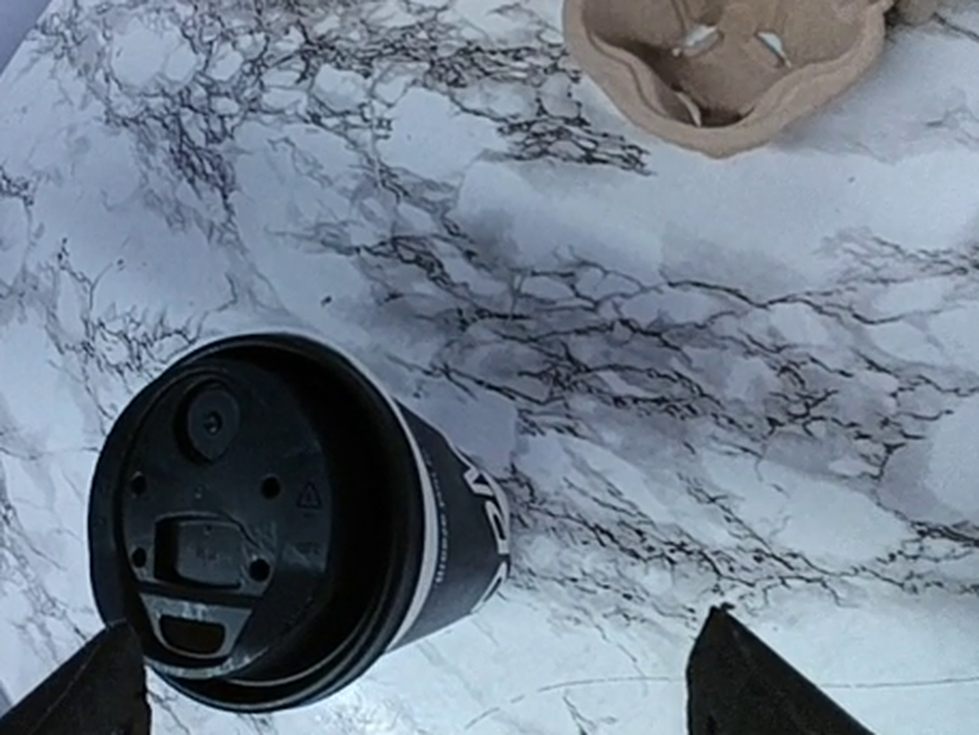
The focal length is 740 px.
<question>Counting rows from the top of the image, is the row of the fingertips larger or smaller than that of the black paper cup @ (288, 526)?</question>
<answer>larger</answer>
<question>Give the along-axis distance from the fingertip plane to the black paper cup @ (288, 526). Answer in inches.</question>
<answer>approximately 1.8 in</answer>
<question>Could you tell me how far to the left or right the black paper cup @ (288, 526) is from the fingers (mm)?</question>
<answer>25 mm to the left</answer>
